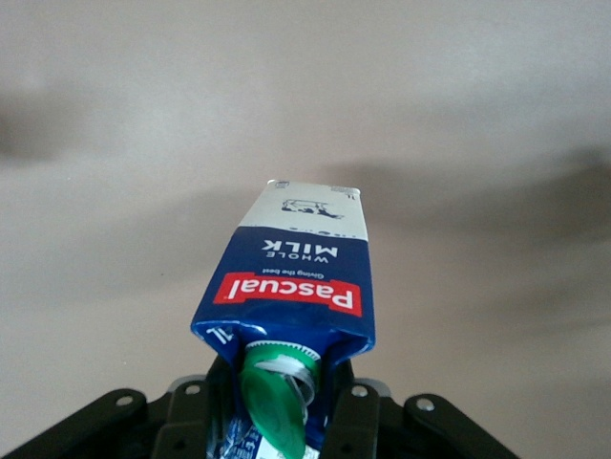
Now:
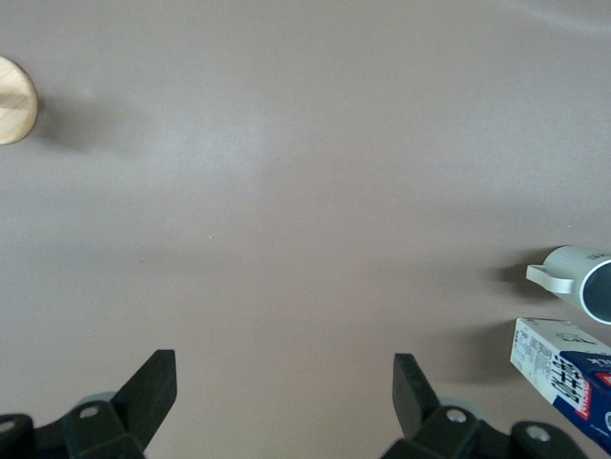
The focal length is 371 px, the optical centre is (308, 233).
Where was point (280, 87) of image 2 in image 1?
[283, 18]
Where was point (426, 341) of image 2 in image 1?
[508, 286]
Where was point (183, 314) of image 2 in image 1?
hidden
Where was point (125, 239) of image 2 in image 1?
[136, 253]
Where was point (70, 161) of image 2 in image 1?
[39, 175]
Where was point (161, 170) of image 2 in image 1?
[158, 160]
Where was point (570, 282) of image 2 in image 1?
out of view
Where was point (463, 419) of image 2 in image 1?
on the gripper
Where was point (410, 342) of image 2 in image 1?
[490, 291]
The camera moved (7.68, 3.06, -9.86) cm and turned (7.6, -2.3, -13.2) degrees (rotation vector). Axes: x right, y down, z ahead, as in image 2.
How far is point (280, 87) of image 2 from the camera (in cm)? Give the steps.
Match in image 1: (283, 18)
Lens distortion: small
Corrected for the turn = (283, 18) rotated by (-7.6, 2.3, 13.2) degrees = (340, 81)
Shift in x = 340 - 280 = 60 px
Pixels from centre = 340 - 308 = 32 px
Depth = (focal length × move right - pixels from centre × move ahead) / shift = (371 × 7.68 - 32 × (-9.86)) / 60 = (2849.28 - (-315.52)) / 60 = 3164.8 / 60 = 52.7 cm
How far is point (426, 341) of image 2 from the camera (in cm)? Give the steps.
Match in image 1: (508, 286)
Lens distortion: small
Corrected for the turn = (508, 286) rotated by (-7.6, 2.3, 13.2) degrees = (511, 388)
Shift in x = 511 - 426 = 85 px
Pixels from centre = 511 - 308 = 203 px
Depth = (focal length × move right - pixels from centre × move ahead) / shift = (371 × 7.68 - 203 × (-9.86)) / 85 = (2849.28 - (-2001.58)) / 85 = 4850.86 / 85 = 57.1 cm
